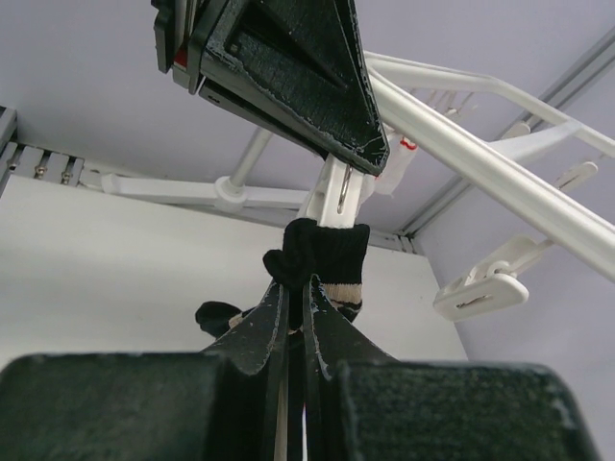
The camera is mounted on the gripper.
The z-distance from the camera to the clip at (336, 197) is 0.151 meters.
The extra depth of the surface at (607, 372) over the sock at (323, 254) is 0.341 meters.
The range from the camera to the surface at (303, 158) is 0.645 meters.
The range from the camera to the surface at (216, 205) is 0.588 meters.
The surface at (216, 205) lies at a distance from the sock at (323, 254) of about 0.472 meters.
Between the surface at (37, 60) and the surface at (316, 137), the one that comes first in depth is the surface at (316, 137).
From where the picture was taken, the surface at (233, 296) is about 0.499 meters away.
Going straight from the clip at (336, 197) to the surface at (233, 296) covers 0.378 meters.
